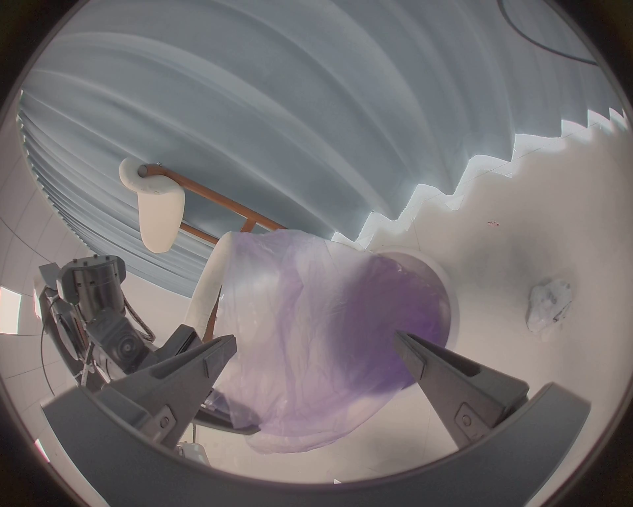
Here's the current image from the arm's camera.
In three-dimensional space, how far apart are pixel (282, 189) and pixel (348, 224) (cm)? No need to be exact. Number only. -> 27
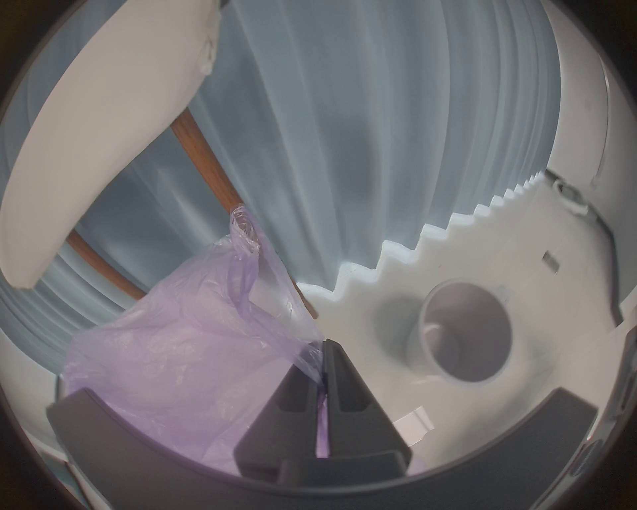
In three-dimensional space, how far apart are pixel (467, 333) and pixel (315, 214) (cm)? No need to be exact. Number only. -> 53
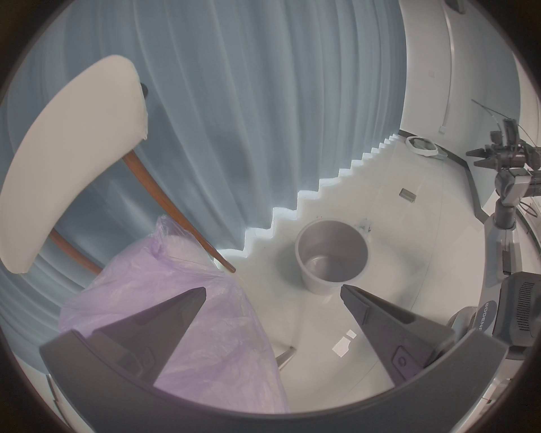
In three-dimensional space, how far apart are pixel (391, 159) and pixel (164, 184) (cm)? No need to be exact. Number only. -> 172
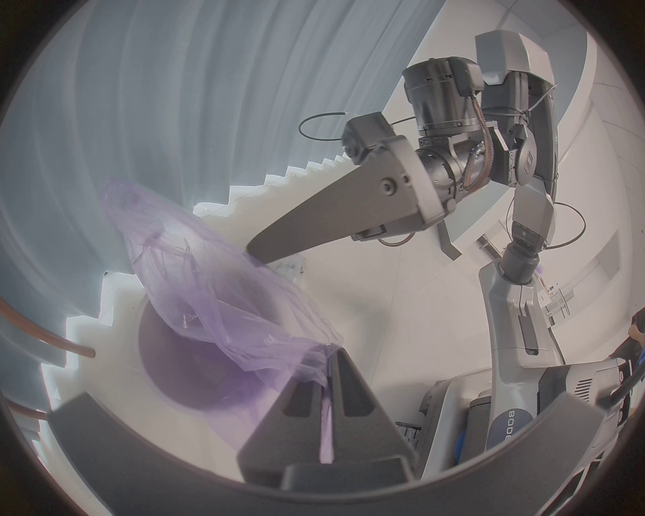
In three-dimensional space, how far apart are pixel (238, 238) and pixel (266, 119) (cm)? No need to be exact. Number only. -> 45
